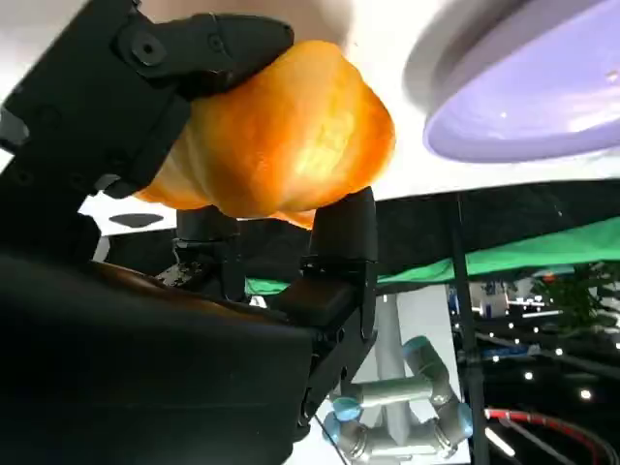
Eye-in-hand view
I'm wondering how far pixel (508,140) is from the plate near (523,107). -> 3.2 centimetres
Tell me the distance between pixel (254,246) and pixel (466,351). -> 45.6 centimetres
How far is pixel (466,351) from me, looking through this camera? -> 72.2 centimetres
Is pixel (593,259) farther from the camera than the plate near (523,107), or is it the other way around? -> pixel (593,259)
Give the depth of pixel (519,388) relative to the camera. -> 422.6 centimetres
What's the z-distance of pixel (496,413) from the camera? -> 413.2 centimetres
Compute the depth of pixel (504,365) in camera coordinates. -> 428.3 centimetres
